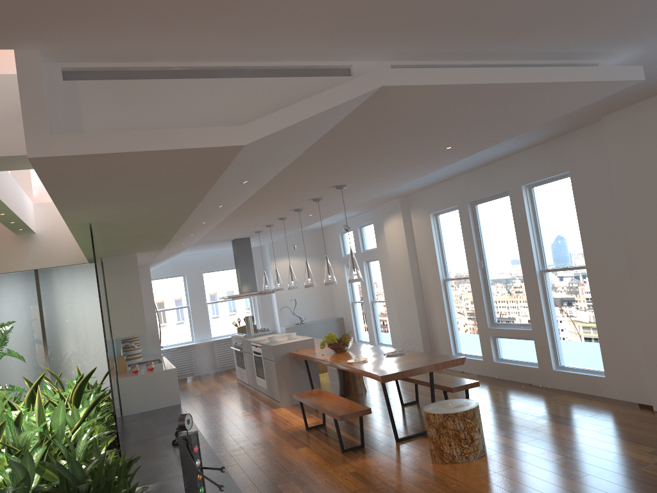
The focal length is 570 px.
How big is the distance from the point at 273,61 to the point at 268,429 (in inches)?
190

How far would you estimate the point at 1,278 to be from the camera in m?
7.00

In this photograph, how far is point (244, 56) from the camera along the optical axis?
2.67 metres

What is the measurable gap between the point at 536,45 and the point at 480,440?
3074 millimetres

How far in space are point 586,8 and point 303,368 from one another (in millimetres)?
5984

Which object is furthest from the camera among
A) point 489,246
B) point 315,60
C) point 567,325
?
point 489,246

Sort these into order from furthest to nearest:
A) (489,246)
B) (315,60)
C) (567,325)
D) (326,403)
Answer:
(489,246) > (567,325) > (326,403) > (315,60)

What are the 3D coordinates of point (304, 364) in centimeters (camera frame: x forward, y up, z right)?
(777, -162, -33)

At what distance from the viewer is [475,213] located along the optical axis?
754cm

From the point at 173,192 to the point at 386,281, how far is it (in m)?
7.01

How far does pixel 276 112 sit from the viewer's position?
2.62 m

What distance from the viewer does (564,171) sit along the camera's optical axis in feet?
19.5

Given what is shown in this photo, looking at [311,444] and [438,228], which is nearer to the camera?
[311,444]

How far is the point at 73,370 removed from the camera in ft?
23.5

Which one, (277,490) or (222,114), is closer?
(222,114)

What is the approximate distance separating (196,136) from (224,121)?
0.76ft

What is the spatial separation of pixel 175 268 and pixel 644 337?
922 centimetres

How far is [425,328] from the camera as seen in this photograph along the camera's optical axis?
29.3 feet

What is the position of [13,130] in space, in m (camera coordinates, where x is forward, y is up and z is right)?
(3.25, 0.66, -1.80)

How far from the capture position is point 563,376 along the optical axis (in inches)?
248

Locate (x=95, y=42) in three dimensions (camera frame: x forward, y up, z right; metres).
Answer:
(2.31, 0.83, -0.95)

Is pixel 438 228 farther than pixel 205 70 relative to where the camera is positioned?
Yes

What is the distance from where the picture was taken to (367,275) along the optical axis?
430 inches
